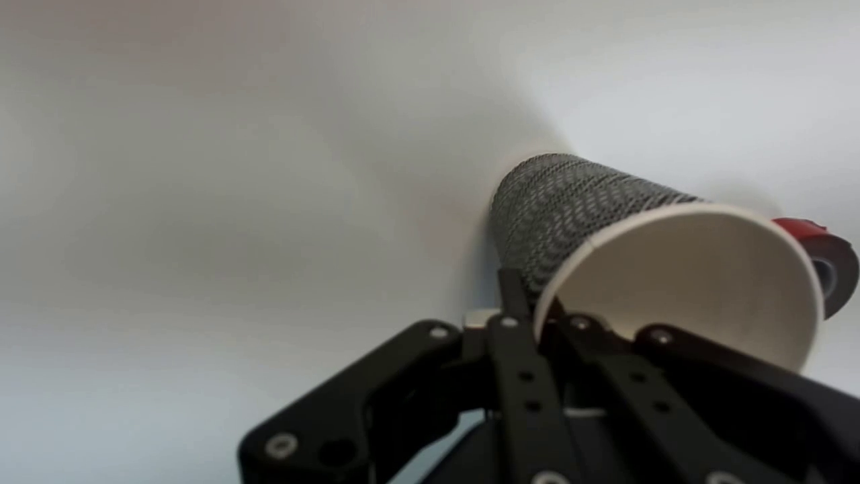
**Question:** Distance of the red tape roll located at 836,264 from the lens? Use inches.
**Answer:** 9.3in

